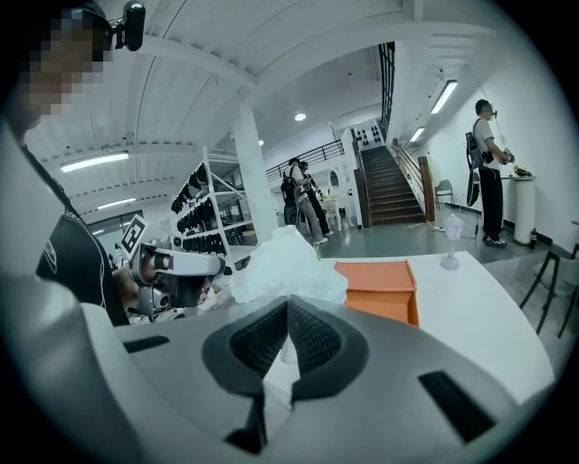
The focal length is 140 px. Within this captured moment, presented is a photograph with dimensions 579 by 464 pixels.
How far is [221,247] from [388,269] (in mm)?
1557

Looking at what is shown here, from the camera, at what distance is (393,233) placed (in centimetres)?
209.3

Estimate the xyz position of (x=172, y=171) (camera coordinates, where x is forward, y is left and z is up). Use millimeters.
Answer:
(2840, 3153, 1566)

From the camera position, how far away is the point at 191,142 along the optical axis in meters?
2.110

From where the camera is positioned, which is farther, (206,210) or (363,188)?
(363,188)

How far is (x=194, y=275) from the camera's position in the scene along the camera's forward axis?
6.13 inches

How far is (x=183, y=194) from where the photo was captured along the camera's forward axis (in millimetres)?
1817

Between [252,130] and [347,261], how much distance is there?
6.456 ft

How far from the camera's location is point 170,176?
3020 millimetres

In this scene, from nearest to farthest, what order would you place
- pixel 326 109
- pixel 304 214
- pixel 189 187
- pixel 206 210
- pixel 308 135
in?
pixel 206 210
pixel 189 187
pixel 304 214
pixel 326 109
pixel 308 135

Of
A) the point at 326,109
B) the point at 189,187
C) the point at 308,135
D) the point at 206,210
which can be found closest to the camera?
the point at 206,210

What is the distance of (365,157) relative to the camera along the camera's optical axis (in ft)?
16.463

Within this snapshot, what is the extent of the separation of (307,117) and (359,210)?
563.7 cm

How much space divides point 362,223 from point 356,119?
688.5 cm

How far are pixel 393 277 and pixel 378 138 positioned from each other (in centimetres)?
914.4

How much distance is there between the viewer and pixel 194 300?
18.3 centimetres

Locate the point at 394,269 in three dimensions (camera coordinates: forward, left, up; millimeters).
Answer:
(340, -315, -118)

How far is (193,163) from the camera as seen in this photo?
2.643 m

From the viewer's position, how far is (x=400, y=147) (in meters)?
3.047

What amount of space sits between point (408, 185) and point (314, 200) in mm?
2711

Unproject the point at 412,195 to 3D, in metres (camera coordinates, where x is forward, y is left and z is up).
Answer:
(2.602, -3.013, 0.844)

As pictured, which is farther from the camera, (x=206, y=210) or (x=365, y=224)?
(x=365, y=224)

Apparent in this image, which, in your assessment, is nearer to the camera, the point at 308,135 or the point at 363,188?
the point at 363,188
